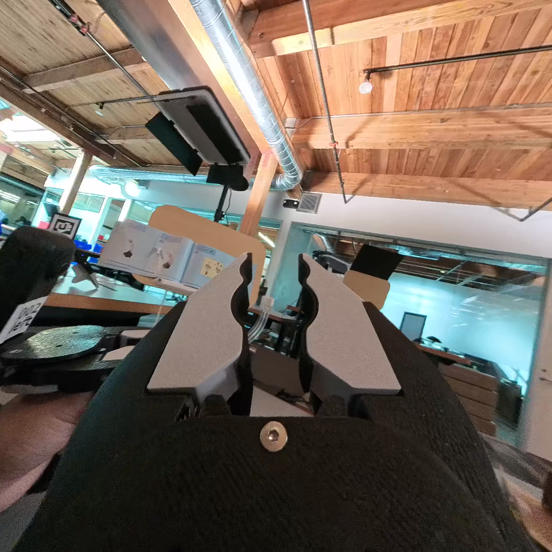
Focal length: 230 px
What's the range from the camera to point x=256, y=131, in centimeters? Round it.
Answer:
Roughly 299 centimeters
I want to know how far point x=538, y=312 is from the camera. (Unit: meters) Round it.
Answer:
Roughly 3.00 meters
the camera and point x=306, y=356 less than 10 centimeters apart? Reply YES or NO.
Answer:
YES
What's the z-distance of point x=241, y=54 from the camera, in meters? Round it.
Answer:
Roughly 1.86 meters
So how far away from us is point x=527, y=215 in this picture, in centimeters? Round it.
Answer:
Roughly 301 centimeters
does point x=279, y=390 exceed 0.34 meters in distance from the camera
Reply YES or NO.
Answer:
YES
